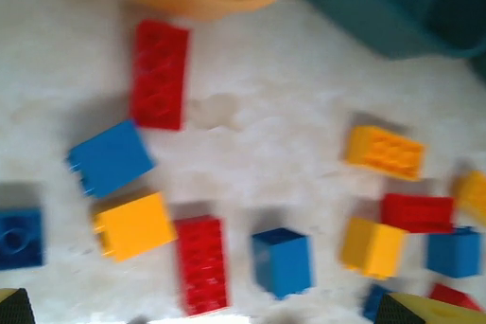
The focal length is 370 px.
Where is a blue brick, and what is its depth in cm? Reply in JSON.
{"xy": [454, 255], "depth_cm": 31.9}
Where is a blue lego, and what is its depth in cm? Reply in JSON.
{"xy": [113, 158], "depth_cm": 21.2}
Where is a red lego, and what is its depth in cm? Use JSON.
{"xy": [162, 43], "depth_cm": 22.4}
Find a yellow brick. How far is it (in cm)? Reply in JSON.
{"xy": [375, 149], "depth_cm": 29.6}
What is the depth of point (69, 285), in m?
0.237
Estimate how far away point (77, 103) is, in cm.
23.1
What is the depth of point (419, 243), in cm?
34.5
